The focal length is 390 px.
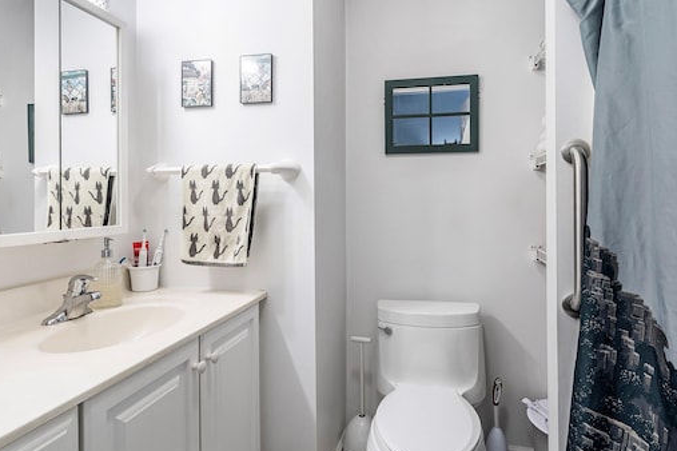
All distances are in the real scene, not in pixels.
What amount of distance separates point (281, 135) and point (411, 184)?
0.71m

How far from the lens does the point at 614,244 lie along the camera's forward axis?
2.41ft

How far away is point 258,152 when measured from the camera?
5.04 feet

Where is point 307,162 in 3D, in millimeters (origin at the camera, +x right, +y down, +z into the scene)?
(-116, -242, 1487)

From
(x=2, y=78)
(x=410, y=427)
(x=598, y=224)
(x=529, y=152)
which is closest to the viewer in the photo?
(x=598, y=224)

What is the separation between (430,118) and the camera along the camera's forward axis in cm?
186

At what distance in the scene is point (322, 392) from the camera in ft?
5.19

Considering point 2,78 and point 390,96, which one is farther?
point 390,96

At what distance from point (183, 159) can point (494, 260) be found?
144cm

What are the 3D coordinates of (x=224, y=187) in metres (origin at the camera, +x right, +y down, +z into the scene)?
(-0.42, -0.14, 1.47)

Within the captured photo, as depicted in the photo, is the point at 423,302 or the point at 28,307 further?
the point at 423,302

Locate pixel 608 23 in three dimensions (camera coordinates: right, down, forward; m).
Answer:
(0.52, -0.39, 0.74)

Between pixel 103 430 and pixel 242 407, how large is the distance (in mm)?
632

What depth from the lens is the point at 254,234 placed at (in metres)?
1.56

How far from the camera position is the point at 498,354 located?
182 cm

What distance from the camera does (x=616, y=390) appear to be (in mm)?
722

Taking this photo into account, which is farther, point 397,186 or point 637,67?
point 397,186

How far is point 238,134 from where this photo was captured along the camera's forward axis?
1.56 metres

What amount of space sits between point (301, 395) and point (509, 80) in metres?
1.63

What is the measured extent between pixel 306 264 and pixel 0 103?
1028 mm

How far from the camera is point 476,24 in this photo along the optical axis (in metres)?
1.80

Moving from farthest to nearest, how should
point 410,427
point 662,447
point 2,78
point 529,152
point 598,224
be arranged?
point 529,152
point 410,427
point 2,78
point 598,224
point 662,447

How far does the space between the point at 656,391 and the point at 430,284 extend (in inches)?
49.5
